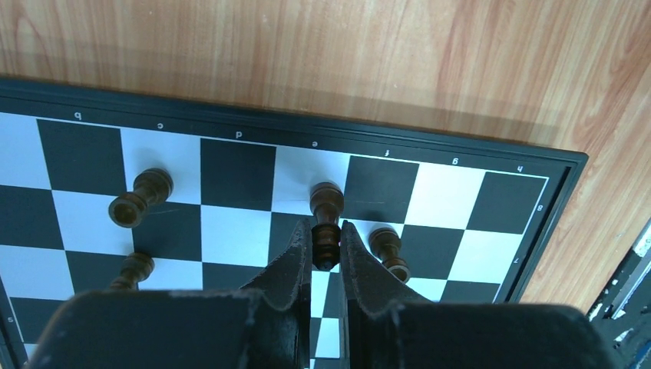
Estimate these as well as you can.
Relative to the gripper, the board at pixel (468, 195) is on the right.
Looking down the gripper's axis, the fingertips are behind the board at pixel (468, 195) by 0.027m.
